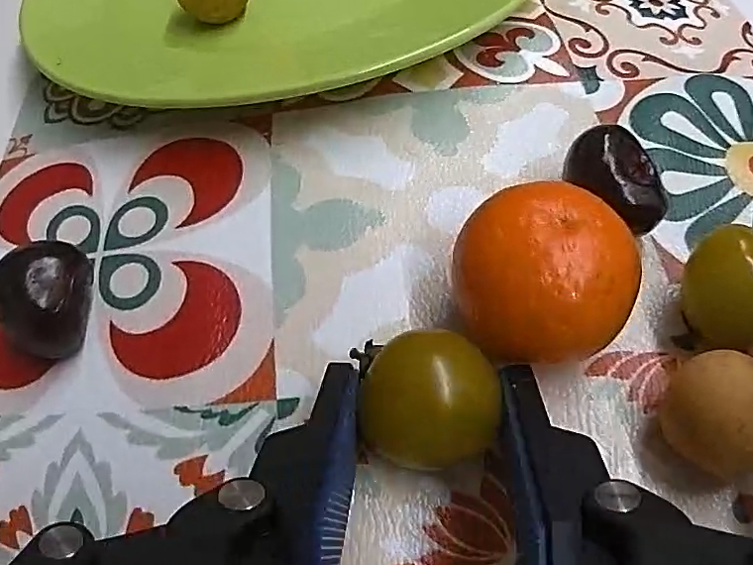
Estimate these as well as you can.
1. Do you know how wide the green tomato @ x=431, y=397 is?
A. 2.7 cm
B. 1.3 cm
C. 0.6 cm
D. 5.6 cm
A
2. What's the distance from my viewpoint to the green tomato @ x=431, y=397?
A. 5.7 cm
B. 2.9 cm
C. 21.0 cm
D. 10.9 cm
D
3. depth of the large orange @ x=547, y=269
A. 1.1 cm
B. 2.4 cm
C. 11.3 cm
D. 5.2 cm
C
